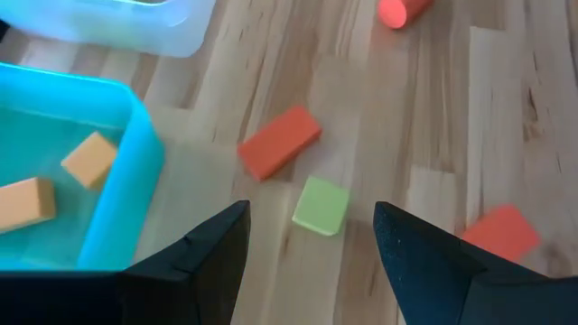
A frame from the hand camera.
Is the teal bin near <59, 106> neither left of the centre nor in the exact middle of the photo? No
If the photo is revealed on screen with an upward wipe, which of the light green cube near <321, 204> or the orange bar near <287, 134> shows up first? The light green cube
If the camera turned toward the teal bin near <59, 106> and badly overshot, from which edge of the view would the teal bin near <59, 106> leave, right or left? Right
